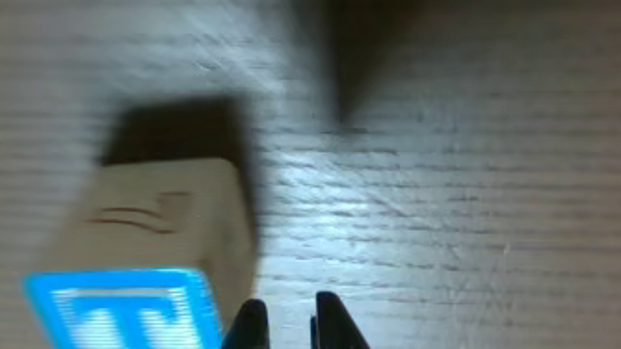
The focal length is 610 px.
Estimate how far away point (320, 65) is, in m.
0.103
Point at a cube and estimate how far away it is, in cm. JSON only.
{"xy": [138, 288], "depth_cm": 9.5}
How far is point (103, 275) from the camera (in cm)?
9.5
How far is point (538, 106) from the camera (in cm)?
10.2
